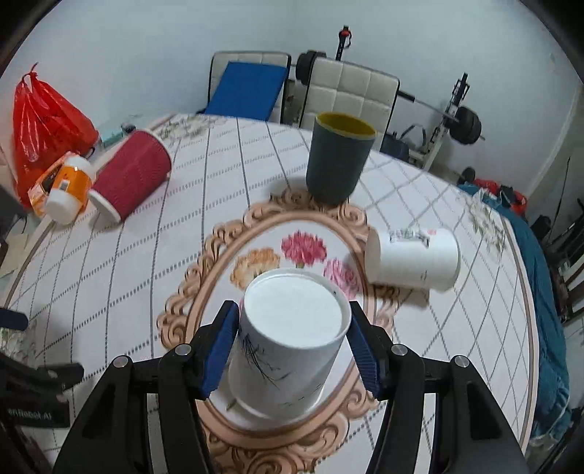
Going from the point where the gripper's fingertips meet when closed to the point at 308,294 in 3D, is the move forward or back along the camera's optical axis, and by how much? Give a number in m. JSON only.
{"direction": "back", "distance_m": 0.019}

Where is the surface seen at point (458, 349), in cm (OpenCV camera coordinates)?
(19.8, 11.9, 19.0)

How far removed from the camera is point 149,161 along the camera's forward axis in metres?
0.240

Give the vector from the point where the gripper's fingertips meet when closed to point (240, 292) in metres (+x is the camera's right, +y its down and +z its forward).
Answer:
(-0.049, 0.006, 0.084)

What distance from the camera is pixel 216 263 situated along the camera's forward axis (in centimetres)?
22.8

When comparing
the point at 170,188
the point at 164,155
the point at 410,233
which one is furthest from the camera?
the point at 170,188

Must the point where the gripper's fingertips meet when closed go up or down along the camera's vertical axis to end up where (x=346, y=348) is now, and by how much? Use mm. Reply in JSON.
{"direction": "down", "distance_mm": 56}

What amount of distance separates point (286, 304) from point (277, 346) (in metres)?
0.022

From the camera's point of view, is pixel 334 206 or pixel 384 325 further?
pixel 334 206

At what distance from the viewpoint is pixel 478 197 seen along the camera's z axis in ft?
3.528

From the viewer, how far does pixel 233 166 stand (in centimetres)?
32.9

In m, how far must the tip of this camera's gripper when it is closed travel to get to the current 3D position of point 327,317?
0.034

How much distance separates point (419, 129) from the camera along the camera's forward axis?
1657 millimetres

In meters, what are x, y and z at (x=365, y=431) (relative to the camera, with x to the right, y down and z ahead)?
(0.067, 0.164, 0.142)

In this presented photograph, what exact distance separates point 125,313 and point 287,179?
27.5 centimetres

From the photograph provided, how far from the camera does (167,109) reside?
75.4 centimetres

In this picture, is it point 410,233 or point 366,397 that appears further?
point 410,233

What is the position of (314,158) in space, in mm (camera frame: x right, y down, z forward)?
(29, -108, 256)

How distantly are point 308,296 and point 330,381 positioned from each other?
115 millimetres

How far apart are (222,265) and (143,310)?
0.098m

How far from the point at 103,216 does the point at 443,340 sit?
1.571 feet

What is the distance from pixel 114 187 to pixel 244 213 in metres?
0.176

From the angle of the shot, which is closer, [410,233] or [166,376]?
[166,376]

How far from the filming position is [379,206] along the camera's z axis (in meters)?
0.309

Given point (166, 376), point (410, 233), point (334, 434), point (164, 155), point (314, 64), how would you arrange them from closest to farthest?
1. point (166, 376)
2. point (334, 434)
3. point (410, 233)
4. point (164, 155)
5. point (314, 64)

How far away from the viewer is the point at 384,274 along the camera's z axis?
20.1cm

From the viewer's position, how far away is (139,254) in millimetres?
222
